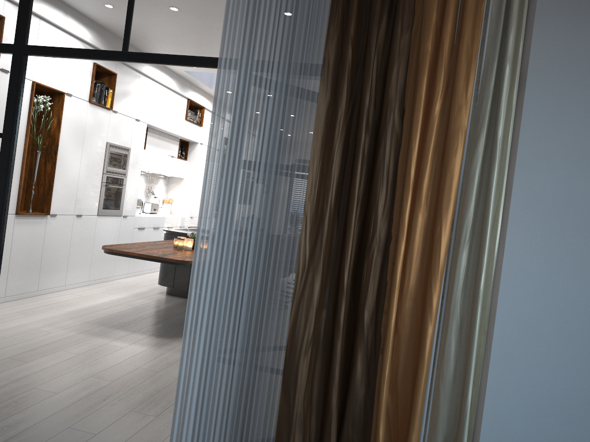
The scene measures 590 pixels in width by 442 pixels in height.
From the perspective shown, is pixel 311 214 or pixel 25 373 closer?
pixel 311 214

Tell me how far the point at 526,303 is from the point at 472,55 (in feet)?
3.48

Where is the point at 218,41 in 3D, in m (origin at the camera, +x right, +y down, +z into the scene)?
(-0.41, -0.88, 2.71)

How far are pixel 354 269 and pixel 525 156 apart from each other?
0.87m

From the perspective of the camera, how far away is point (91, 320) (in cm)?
521

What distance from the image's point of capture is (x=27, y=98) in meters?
5.42

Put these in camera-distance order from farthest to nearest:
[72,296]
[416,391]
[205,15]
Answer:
[72,296], [205,15], [416,391]

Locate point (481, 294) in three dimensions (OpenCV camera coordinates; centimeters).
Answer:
(75, 35, 205)

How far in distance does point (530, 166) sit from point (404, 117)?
57 cm

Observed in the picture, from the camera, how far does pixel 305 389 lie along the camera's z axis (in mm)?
2137

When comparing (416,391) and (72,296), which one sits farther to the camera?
(72,296)

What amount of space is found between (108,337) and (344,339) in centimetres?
321

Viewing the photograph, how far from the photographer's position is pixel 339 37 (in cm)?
221

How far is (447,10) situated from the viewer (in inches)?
84.9

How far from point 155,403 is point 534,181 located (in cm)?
271

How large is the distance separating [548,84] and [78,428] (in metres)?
3.02

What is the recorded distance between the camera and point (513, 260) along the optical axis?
216 cm

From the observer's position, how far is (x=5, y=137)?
2970mm

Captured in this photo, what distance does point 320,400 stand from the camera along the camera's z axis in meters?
2.18

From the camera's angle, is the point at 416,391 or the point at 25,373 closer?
the point at 416,391

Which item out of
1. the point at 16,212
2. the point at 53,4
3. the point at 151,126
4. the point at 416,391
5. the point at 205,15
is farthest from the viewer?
the point at 151,126

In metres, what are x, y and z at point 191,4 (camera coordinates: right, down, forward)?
(-0.56, -1.09, 2.75)

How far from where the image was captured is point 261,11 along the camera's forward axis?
93.8 inches
